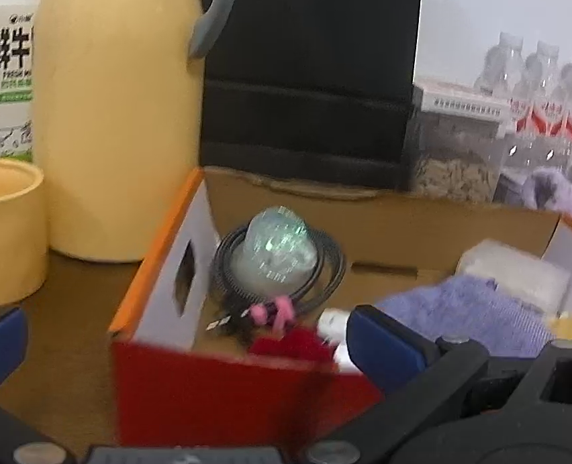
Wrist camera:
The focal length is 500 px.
distant one of the point at 117,60, the point at 23,373: the point at 117,60
depth diff the point at 324,67 - the point at 121,215: 0.129 m
the point at 237,238 z-depth: 0.344 m
